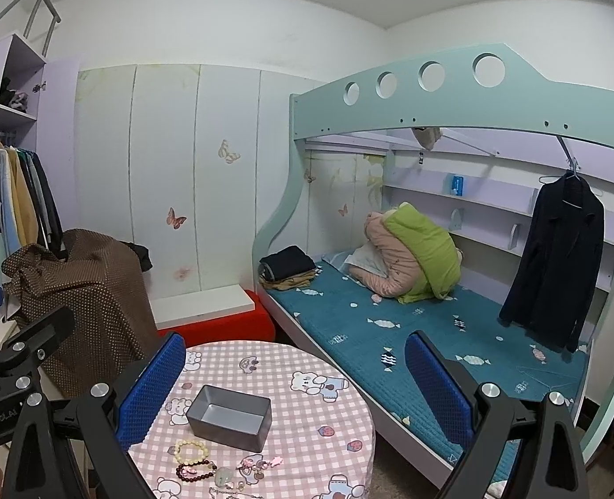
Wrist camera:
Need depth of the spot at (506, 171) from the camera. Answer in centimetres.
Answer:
133.8 centimetres
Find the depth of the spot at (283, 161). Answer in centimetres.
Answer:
174.5 centimetres
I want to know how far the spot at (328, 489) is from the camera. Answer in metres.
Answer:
0.322 metres
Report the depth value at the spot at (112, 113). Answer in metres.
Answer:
1.108 metres
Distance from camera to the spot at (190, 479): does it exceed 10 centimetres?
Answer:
yep
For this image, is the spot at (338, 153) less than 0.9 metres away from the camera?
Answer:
nope
